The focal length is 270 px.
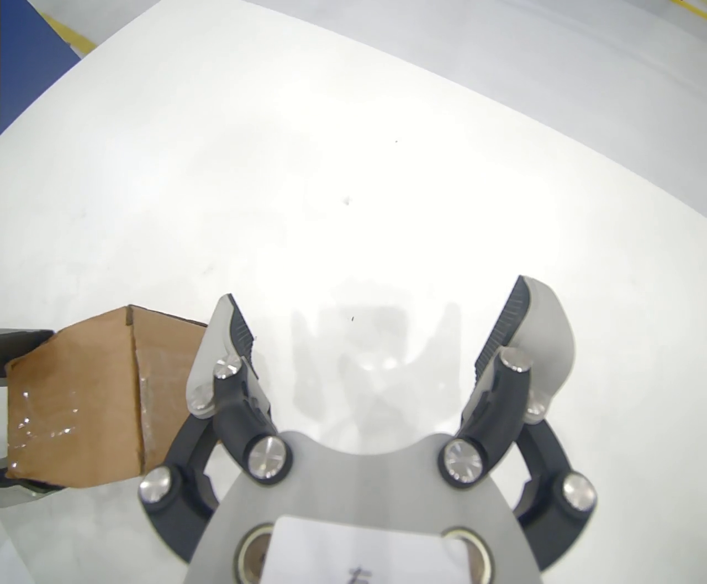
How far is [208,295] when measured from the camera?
0.223 metres

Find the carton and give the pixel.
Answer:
(84, 399)

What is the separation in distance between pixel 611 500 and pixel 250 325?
284 millimetres

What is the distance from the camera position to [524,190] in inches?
9.29

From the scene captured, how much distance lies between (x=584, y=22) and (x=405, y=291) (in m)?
2.098

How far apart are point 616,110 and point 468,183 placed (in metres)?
1.459

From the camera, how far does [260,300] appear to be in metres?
0.219

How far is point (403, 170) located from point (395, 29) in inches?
64.18

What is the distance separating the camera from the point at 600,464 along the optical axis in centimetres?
16.9

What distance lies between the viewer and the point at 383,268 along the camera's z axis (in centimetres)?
22.2

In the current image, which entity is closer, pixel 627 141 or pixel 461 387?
pixel 461 387

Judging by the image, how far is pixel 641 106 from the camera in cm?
107.9

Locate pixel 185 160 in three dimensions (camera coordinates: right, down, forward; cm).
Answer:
(-18.8, -12.8, 27.2)

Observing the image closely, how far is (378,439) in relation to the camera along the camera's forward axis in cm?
18.3

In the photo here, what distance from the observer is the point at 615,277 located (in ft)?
0.680

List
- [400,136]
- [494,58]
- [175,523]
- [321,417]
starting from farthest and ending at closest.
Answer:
[494,58] → [400,136] → [321,417] → [175,523]

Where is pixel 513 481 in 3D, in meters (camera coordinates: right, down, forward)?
(0.100, 0.133, 0.169)

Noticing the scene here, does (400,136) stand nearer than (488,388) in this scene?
No
